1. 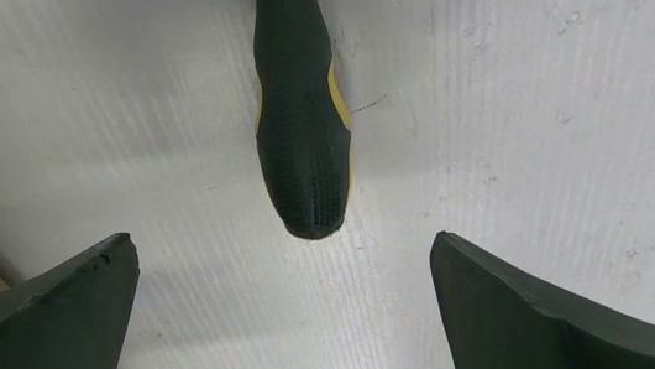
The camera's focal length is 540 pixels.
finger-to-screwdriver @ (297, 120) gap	1.3 in
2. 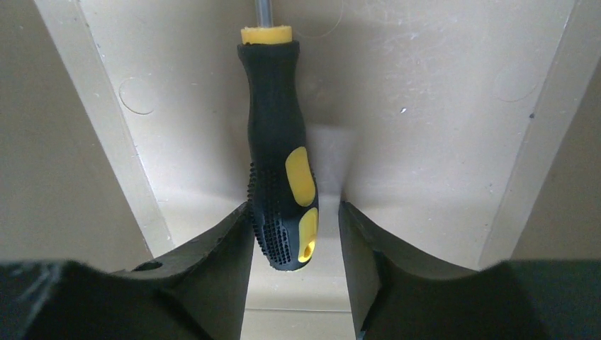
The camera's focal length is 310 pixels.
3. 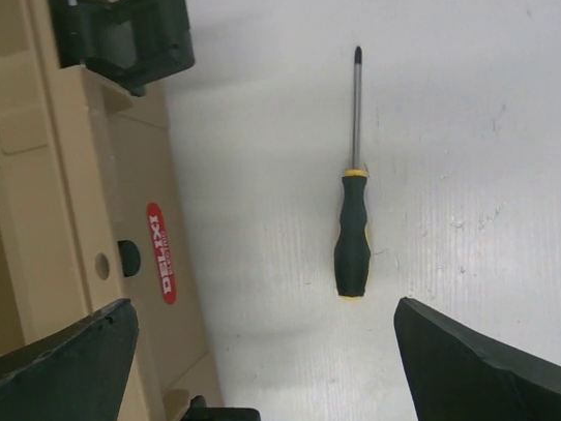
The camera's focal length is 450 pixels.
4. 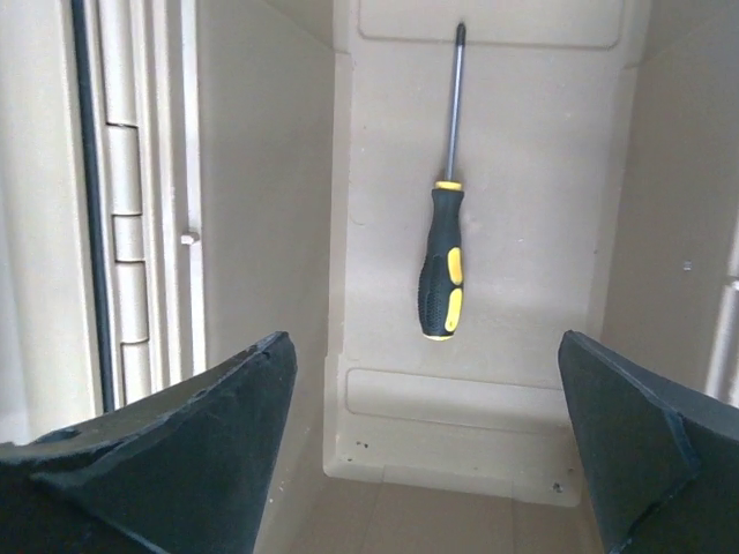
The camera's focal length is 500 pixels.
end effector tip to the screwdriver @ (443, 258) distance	6.7 in
